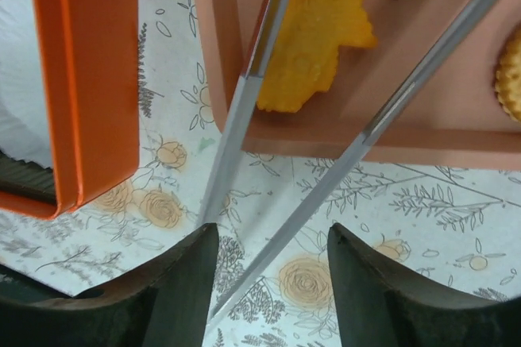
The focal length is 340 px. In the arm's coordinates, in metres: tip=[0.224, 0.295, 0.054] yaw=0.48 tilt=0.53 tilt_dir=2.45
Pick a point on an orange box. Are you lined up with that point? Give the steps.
Orange box: pixel (88, 26)
Spot straight below the gripper: (292, 186)
Offset right in the image ≈ -0.081 m
Offset up in the image ≈ 0.082 m
Image right, in the arm's axes = (cos(yaw), sin(yaw)) = (cos(0.48), sin(0.48)) = (0.887, 0.462)
Image up, in the arm's axes = (-sin(yaw), cos(yaw)) = (-0.462, 0.887)
Move = offset right · image right + offset up · image up = -0.081 · (0.887, 0.462) + 0.082 · (-0.462, 0.887) = (-0.110, 0.035) m
Goal = tip + move = (0.224, 0.295) + (-0.110, 0.035) = (0.114, 0.330) m
Distance to move = √((-0.110)² + 0.035²) = 0.115 m
Lined up (within 0.02 m)? 0.115 ≥ 0.02, so no
